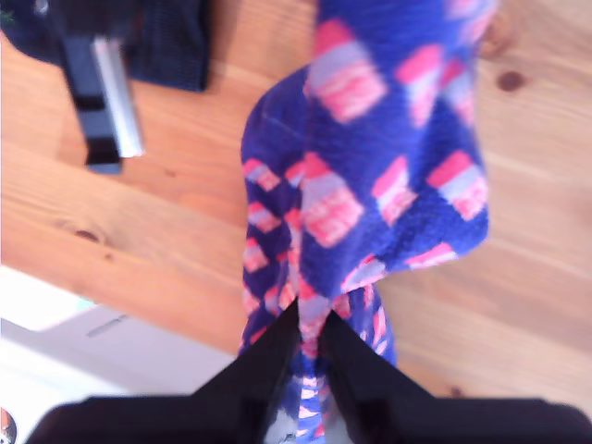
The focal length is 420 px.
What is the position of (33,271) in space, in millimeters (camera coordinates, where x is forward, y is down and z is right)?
(293, 33, -187)

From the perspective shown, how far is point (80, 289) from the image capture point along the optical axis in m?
0.29

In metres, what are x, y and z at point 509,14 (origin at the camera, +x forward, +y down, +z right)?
(0.232, -0.116, 0.115)

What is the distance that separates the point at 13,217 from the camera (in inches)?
11.36

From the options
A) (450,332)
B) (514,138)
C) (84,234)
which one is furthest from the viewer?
(84,234)

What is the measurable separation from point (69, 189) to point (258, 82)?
0.475ft

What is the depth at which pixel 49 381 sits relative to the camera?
0.946ft

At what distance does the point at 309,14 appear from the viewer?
24.6cm

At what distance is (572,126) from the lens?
0.773 ft

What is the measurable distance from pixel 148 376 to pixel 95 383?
1.38 inches

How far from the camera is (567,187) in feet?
0.79

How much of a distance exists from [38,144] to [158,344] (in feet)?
0.51

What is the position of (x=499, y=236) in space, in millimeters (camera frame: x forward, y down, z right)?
(249, 7, 117)

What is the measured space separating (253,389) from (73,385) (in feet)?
0.88

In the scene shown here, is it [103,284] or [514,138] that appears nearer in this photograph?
[514,138]

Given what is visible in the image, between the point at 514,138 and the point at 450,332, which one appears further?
the point at 450,332

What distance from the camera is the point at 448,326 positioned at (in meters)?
0.26

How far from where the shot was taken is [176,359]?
28.9 centimetres

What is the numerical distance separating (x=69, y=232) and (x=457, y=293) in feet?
0.84

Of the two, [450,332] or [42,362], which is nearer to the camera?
[450,332]

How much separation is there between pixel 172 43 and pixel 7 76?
0.12 metres

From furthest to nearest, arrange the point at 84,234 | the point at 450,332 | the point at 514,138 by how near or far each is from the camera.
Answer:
the point at 84,234 > the point at 450,332 > the point at 514,138

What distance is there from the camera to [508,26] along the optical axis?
23.3 cm
